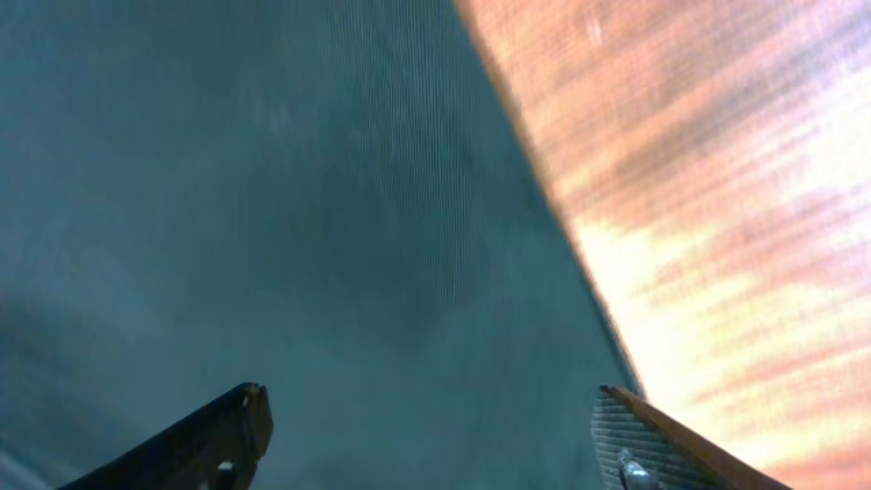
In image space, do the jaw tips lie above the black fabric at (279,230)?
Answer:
no
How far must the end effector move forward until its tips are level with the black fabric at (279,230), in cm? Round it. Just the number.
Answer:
8
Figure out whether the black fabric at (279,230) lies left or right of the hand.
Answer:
left
